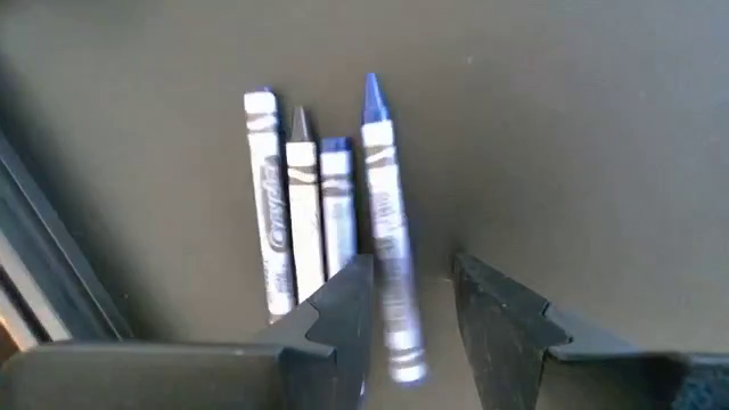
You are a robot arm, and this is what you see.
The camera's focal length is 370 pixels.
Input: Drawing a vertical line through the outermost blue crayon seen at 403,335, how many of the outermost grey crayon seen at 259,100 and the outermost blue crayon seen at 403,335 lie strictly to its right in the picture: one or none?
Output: none
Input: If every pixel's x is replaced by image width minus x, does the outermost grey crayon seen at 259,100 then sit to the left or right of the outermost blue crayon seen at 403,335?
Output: right
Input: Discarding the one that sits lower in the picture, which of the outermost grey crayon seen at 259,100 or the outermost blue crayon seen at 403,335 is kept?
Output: the outermost grey crayon
